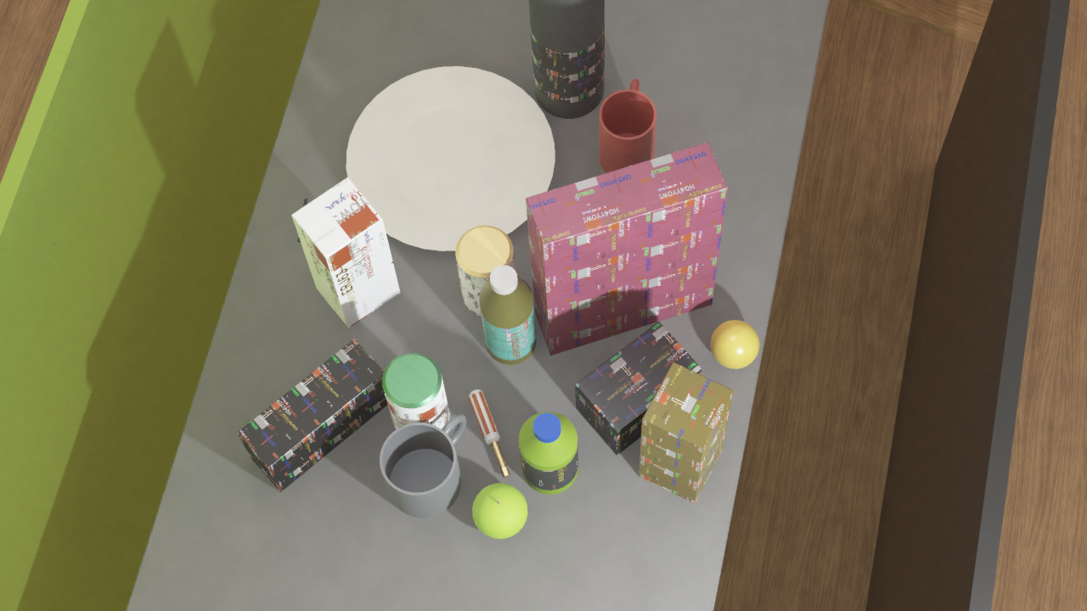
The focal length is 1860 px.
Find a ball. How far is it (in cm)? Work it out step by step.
Location: (734, 344)
Endpoints: (734, 320), (734, 368)
Apparent size = 368 - 320 = 48 px
Physical size ≈ 5.6 cm
Depth = focal length × physical size / apparent size = 1860 × 5.6 / 48 = 217.0 cm
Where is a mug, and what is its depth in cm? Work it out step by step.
Location: (626, 122)
Endpoints: (599, 125), (656, 125)
Apparent size = 656 - 599 = 57 px
Physical size ≈ 6.9 cm
Depth = focal length × physical size / apparent size = 1860 × 6.9 / 57 = 225.2 cm
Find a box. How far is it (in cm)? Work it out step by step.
Location: (626, 247)
Endpoints: (532, 278), (723, 219)
Apparent size = √((723 - 532)² + (278 - 219)²) = 200 px
Physical size ≈ 21.9 cm
Depth = focal length × physical size / apparent size = 1860 × 21.9 / 200 = 203.7 cm
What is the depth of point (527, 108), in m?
2.306
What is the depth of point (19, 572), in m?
2.136
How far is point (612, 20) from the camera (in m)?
2.369
